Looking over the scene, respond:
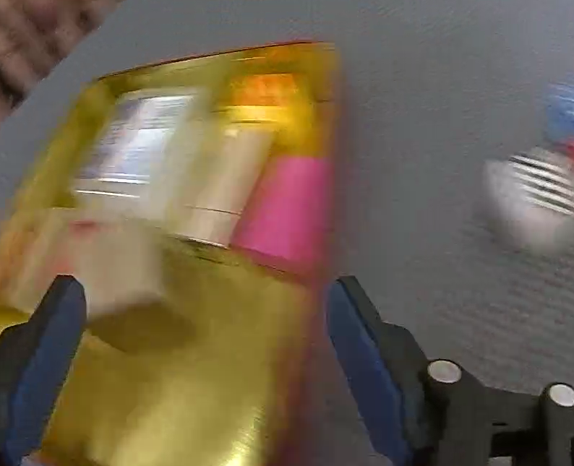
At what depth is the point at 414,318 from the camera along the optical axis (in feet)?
0.62

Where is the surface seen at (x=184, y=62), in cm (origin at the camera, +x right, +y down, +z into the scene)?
(-6.2, -10.5, 25.4)

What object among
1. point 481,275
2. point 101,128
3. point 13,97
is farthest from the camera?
point 13,97

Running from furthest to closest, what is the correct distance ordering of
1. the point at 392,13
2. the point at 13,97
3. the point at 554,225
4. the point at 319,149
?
1. the point at 13,97
2. the point at 392,13
3. the point at 319,149
4. the point at 554,225

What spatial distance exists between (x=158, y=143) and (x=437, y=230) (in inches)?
6.13

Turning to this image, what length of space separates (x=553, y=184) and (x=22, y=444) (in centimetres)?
20.0

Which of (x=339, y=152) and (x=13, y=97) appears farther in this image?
(x=13, y=97)

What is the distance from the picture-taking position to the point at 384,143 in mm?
243

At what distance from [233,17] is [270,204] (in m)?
0.23

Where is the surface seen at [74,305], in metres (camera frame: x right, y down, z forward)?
(-0.051, 0.019, 0.099)

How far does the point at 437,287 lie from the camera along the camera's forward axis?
193 mm

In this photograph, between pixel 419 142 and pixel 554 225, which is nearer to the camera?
pixel 554 225

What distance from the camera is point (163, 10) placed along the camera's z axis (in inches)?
16.40

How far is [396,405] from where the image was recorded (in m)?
0.08

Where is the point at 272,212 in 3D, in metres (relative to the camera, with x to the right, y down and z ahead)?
(-0.007, -0.010, 0.213)

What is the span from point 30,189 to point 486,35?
315 millimetres

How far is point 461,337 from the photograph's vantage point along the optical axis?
178mm

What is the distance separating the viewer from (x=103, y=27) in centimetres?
44.2

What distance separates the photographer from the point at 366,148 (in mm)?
245

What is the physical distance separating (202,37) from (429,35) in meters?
0.20

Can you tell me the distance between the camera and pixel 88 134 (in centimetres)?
26.8

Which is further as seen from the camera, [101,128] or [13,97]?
[13,97]

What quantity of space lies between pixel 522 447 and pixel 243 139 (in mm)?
206
